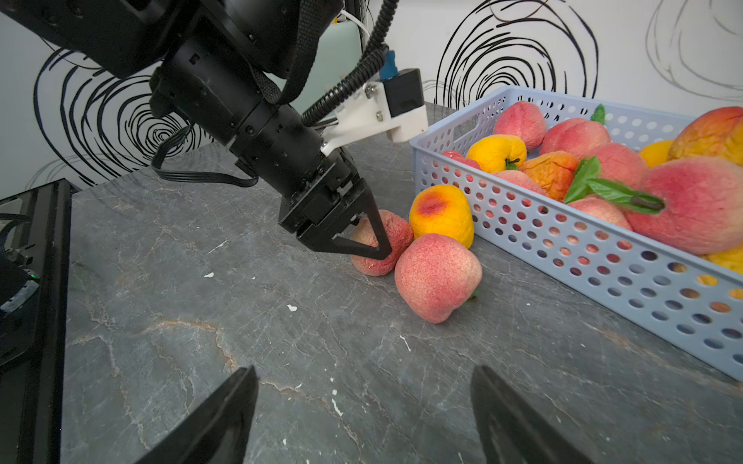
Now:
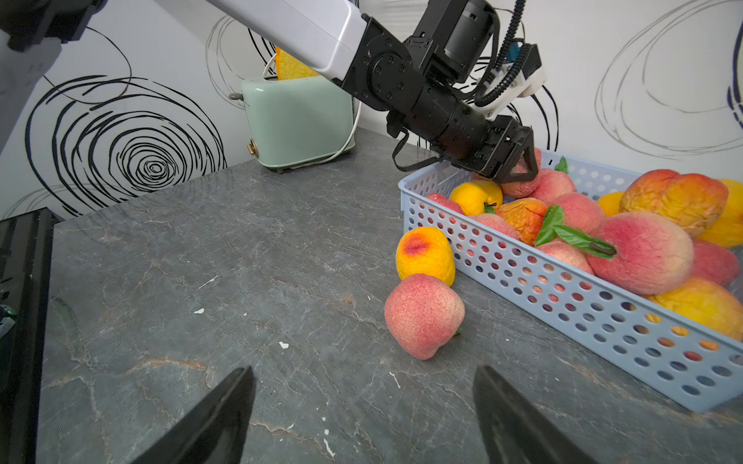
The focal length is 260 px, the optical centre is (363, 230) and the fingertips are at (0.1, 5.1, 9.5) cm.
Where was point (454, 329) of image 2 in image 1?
[470, 291]
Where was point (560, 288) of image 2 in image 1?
[593, 249]
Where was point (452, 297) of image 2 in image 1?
[468, 258]
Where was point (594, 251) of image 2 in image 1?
[636, 207]
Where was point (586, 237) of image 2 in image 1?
[627, 191]
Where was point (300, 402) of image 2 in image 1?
[308, 363]
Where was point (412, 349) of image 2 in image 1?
[423, 312]
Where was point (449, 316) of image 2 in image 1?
[464, 277]
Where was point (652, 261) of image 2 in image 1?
[712, 215]
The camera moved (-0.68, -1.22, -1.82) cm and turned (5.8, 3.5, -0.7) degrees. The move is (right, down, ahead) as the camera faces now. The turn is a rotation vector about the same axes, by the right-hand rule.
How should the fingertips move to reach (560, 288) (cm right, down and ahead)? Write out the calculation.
Match in image 1: (593, 249)
Lens distortion: small, but non-square pixels can throw off triangulation
Estimated depth ≈ 24.7 cm
Right of the camera ≈ 18.8 cm
Down from the camera ≈ 5.2 cm
From the fingertips = (right, down, depth) - fingertips = (18.8, 5.2, 24.7) - (0.1, 5.1, 9.5) = (18.7, 0.1, 15.2) cm
Between the fingers? no
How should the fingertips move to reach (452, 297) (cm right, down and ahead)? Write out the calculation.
Match in image 1: (468, 258)
Lens distortion: small, but non-square pixels can throw off triangulation
Estimated depth ≈ 22.6 cm
Right of the camera ≈ 7.7 cm
Down from the camera ≈ 5.5 cm
From the fingertips = (right, down, depth) - fingertips = (7.7, 5.5, 22.6) - (0.1, 5.1, 9.5) = (7.6, 0.4, 13.1) cm
Between the fingers? no
